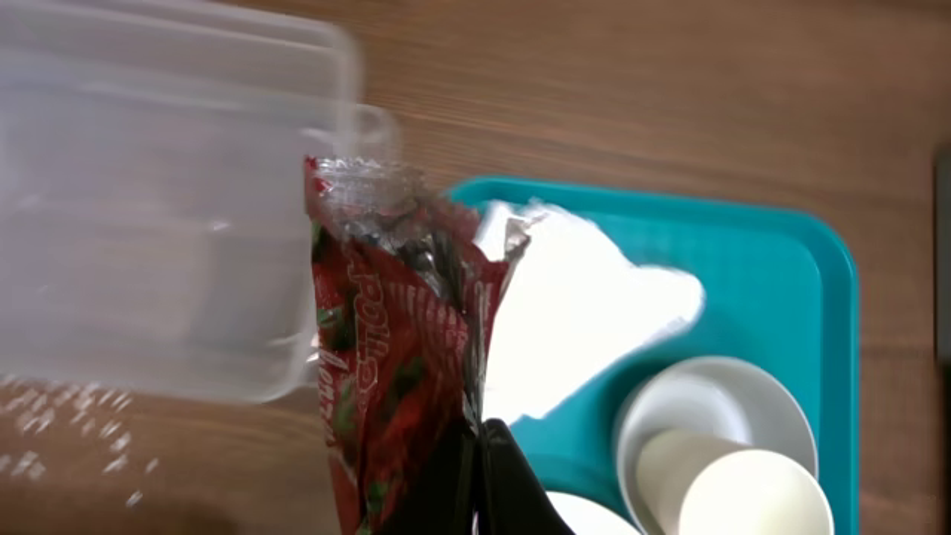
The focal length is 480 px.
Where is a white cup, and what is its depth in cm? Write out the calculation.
Position in the image: (721, 488)
Opposite edges: (636, 482), (816, 482)
Size in pixels = 816 - 636 = 180 px
True size ≈ 9.2 cm
Depth = focal length * true size / size in pixels = 480 * 9.2 / 180 = 24.5 cm
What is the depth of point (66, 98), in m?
0.323
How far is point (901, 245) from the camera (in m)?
0.357
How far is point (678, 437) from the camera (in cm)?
29.8
